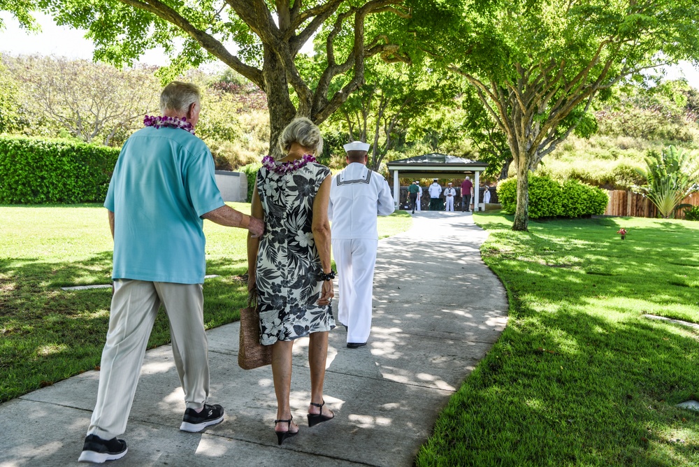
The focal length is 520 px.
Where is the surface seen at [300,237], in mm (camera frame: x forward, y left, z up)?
(3129, 297, -23)

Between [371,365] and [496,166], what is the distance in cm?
3352

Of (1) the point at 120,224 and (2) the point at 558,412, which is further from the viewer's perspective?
(2) the point at 558,412

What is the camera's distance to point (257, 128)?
44.7 m

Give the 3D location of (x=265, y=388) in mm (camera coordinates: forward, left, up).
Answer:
(3953, 637, -1180)

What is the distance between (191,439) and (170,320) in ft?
2.42

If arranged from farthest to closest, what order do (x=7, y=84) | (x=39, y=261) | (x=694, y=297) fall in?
(x=7, y=84) > (x=39, y=261) > (x=694, y=297)

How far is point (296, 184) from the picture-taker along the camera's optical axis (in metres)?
3.09

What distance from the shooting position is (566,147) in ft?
150

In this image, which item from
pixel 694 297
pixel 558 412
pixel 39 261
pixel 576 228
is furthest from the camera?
pixel 576 228

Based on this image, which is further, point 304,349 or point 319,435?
point 304,349

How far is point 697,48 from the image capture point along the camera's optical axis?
11492mm

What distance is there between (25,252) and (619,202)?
93.2 feet

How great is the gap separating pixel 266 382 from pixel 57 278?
5.38 meters

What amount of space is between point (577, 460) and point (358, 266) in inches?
101

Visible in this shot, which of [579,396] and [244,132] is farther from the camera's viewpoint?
[244,132]

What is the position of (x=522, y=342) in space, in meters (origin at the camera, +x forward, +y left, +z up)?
(5.22, -1.74, -1.09)

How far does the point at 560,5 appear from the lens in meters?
15.4

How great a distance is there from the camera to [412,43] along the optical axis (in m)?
10.0

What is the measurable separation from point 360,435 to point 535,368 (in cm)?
196

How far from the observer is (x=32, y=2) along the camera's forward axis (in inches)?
376

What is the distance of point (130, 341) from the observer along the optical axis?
9.39 ft

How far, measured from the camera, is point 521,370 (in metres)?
4.37
